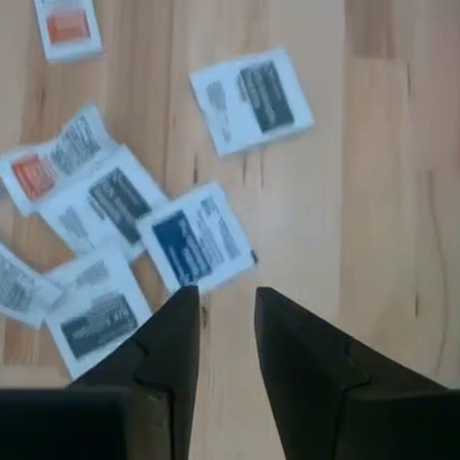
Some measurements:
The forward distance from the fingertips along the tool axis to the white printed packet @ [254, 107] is 5.6 in.
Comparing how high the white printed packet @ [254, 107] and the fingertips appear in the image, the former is higher.
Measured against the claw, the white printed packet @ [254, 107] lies right.
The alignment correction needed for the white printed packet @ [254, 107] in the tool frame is 1.0 in right and 1.5 in up.
